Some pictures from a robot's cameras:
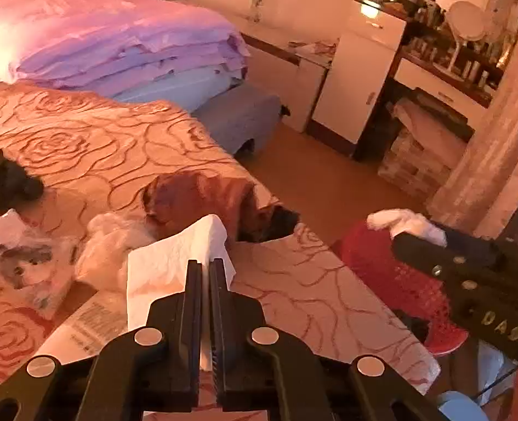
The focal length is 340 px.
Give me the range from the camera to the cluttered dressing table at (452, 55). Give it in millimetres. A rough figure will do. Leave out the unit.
1263
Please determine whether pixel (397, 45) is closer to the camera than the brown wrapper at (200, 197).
nope
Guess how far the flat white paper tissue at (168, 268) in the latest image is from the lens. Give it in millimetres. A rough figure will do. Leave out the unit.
127
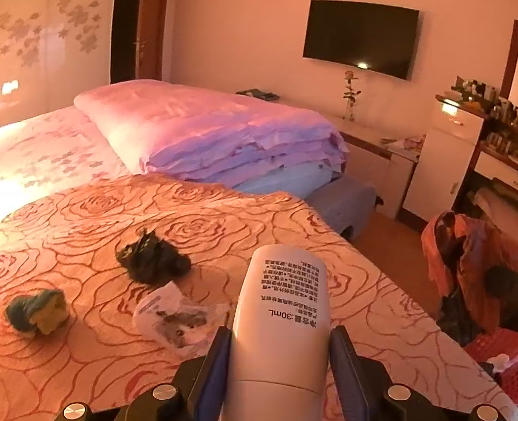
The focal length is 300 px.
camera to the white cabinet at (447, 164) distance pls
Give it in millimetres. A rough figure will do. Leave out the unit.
1366
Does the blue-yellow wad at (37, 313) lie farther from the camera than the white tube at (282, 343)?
yep
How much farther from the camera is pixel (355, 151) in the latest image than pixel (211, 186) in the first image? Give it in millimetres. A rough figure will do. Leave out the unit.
1554
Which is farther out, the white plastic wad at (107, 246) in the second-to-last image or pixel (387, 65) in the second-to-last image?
pixel (387, 65) in the second-to-last image
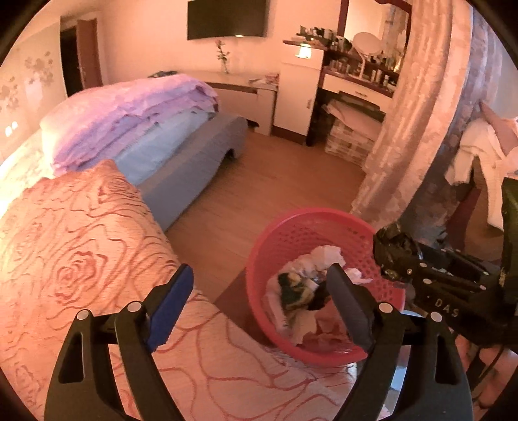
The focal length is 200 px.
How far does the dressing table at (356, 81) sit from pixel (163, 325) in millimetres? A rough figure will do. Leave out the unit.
1388
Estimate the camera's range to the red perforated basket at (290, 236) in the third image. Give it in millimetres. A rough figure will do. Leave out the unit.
277
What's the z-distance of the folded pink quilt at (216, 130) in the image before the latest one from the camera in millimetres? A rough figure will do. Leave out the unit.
878
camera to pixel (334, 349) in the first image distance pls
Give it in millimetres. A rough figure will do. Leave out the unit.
228
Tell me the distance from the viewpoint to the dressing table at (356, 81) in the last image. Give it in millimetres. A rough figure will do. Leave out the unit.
923
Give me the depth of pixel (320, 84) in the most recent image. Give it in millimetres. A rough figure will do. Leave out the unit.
1069
